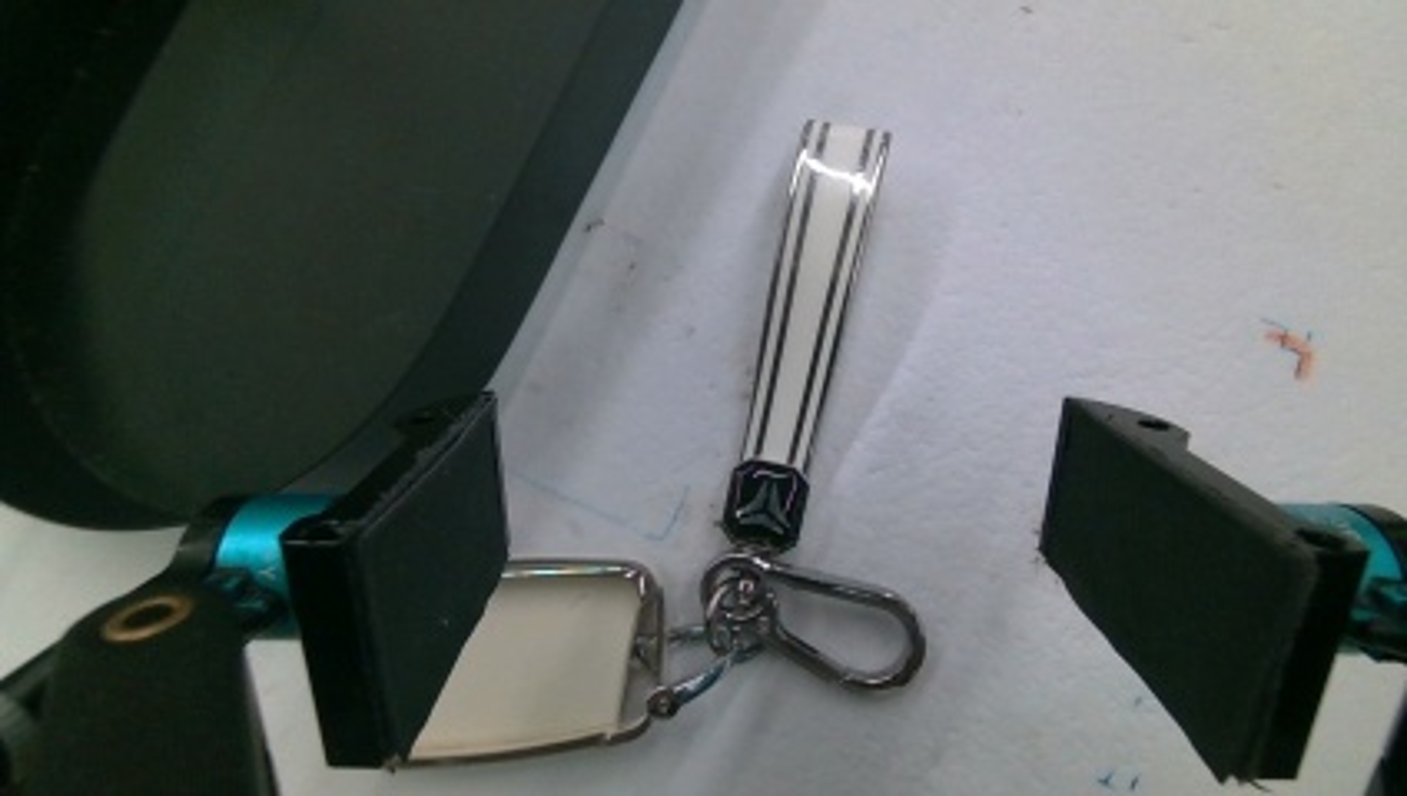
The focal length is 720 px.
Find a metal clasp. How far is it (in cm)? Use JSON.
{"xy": [831, 625], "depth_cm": 14.6}
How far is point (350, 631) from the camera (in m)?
0.07
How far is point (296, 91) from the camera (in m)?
0.19
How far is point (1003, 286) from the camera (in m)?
0.15
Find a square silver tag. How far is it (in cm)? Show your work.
Position in the image: (542, 655)
Edge pixels: (534, 562), (534, 751)
Apparent size = 751 − 562 = 189 px
Physical size ≈ 3.8 cm
Depth = focal length × physical size ÷ apparent size = 720 × 3.8 ÷ 189 = 14.5 cm
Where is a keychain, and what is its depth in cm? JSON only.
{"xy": [781, 548], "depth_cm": 14.6}
